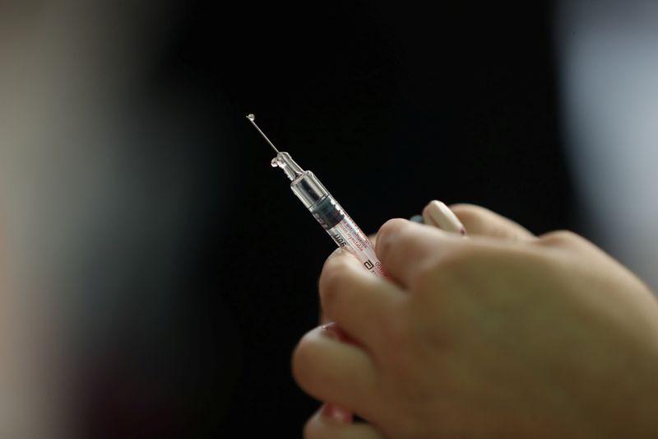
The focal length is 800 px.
Operator: For my lab report, what is the width of the syringe (mm)? Answer in a sentence.
Robot: The syringe is roughly 8 millimeters across.
Operator: I want to know how far the syringe is from the camera. (in mm) Answer in a sentence.
Robot: The syringe lies at roughly 253 millimeters from the camera.
